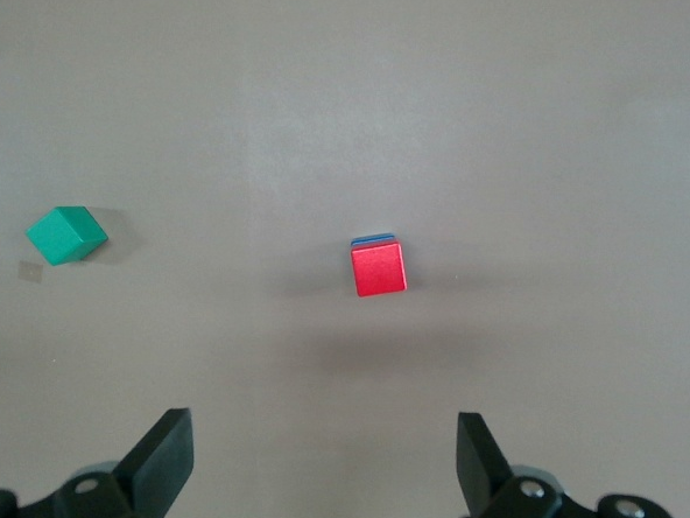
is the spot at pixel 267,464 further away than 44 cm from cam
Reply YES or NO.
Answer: YES.
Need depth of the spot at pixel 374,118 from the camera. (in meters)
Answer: The depth is 0.526 m.
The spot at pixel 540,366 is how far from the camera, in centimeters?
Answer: Estimated at 55.7 cm.
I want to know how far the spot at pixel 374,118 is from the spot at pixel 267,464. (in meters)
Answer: Looks like 0.459 m.
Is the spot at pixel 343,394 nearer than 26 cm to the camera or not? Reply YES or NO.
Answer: NO.
